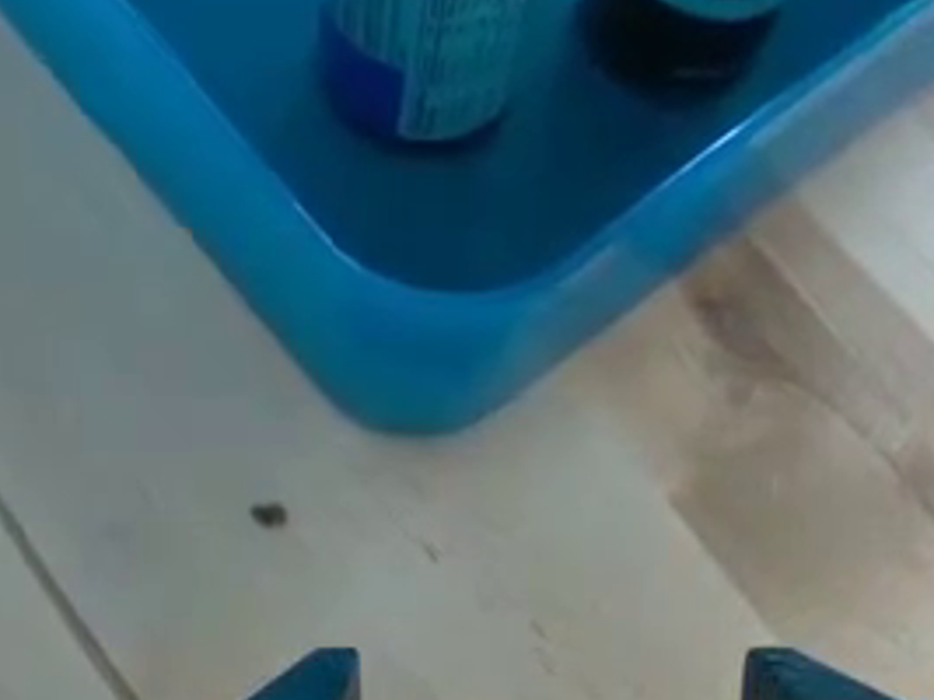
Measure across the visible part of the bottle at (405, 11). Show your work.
True size ≈ 3.0 cm
Edge pixels: (326, 6), (522, 20)
Apparent size = √((522 - 326)² + (20 - 6)²) = 196 px
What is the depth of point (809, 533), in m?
0.187
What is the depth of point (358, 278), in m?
0.119
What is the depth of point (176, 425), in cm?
18.0
